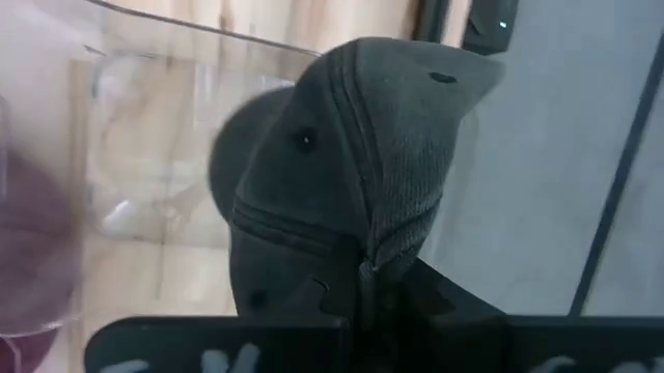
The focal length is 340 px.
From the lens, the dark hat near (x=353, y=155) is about 9.7cm away.
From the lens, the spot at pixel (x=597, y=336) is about 3.6cm away.
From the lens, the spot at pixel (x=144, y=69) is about 24.4cm away.
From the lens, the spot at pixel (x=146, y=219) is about 26.7cm away.
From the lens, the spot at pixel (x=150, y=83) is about 24.7cm away.
